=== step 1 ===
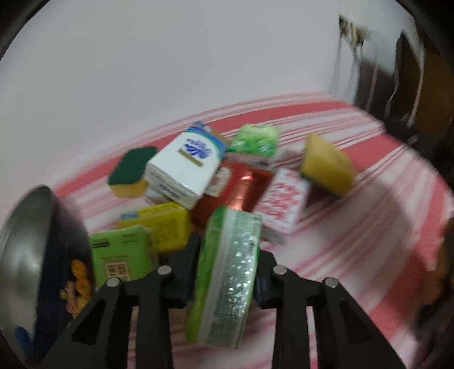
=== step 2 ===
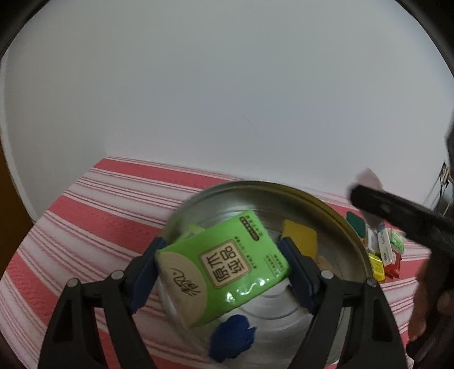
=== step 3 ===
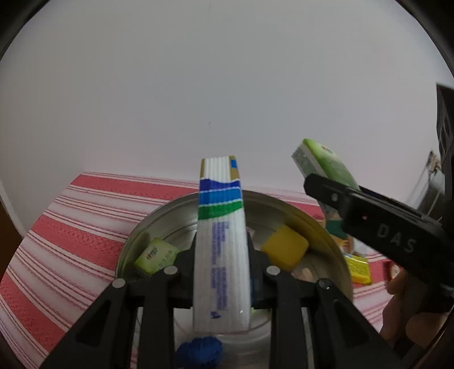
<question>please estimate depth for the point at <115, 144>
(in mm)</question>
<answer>approximately 338 millimetres</answer>
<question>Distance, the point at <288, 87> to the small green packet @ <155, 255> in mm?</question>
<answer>approximately 348 millimetres</answer>
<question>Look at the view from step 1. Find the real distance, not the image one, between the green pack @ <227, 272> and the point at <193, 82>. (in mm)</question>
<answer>approximately 326 millimetres</answer>
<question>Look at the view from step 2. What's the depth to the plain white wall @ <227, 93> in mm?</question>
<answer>approximately 280 millimetres</answer>
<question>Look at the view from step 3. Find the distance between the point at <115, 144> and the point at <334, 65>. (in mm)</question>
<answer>approximately 505 millimetres</answer>
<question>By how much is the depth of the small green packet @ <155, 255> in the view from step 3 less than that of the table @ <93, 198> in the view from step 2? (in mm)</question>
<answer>78 millimetres</answer>
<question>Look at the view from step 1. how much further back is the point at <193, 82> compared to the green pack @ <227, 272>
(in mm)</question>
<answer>approximately 207 millimetres</answer>
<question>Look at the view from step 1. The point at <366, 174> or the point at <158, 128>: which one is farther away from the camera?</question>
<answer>the point at <158, 128></answer>
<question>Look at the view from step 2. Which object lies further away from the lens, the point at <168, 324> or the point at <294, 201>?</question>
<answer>the point at <294, 201></answer>
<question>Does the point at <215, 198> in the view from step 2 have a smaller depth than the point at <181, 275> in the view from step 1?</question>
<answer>no</answer>
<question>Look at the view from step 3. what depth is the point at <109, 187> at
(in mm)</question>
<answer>approximately 336 millimetres</answer>
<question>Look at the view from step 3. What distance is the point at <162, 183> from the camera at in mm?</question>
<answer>approximately 377 millimetres</answer>
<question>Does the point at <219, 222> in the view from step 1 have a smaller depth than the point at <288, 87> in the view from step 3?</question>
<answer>yes</answer>
